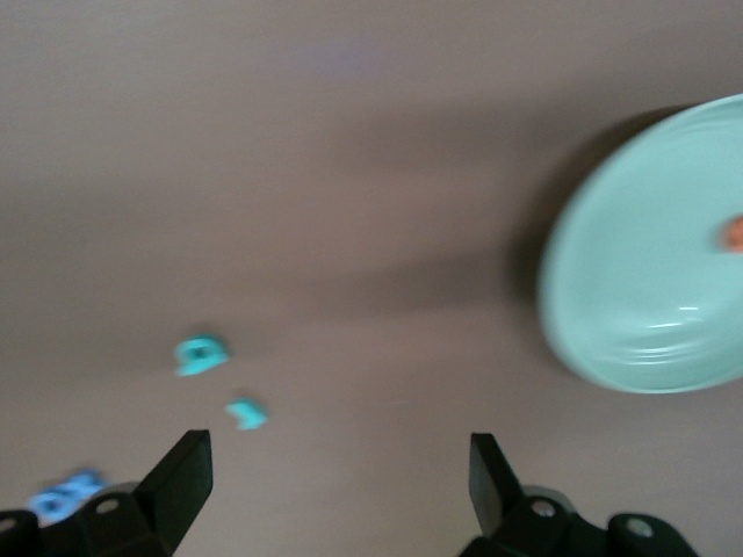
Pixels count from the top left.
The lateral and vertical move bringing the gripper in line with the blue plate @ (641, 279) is 7.5 inches right and 1.8 inches up.
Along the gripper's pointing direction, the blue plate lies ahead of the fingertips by 5.5 inches.
